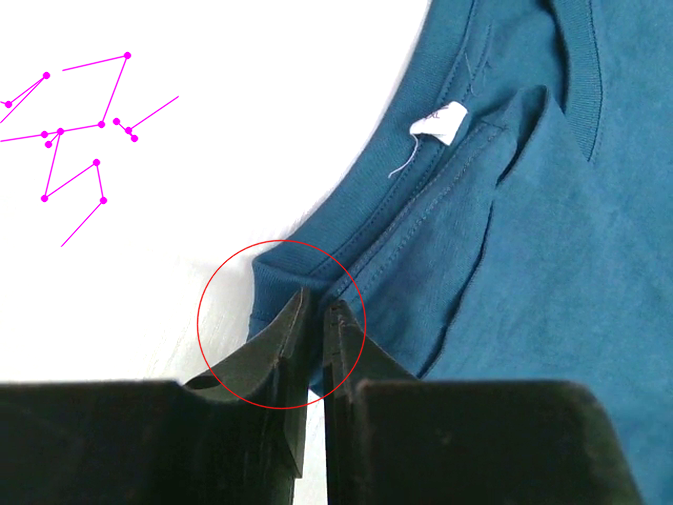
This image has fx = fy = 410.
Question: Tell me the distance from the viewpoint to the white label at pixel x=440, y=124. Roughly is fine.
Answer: about 0.15 meters

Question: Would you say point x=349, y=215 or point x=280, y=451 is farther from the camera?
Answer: point x=349, y=215

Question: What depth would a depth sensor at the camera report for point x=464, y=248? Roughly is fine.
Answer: about 0.16 meters

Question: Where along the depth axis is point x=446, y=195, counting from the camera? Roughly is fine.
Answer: about 0.15 meters

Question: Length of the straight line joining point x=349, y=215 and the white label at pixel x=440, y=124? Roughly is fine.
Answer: about 0.05 meters

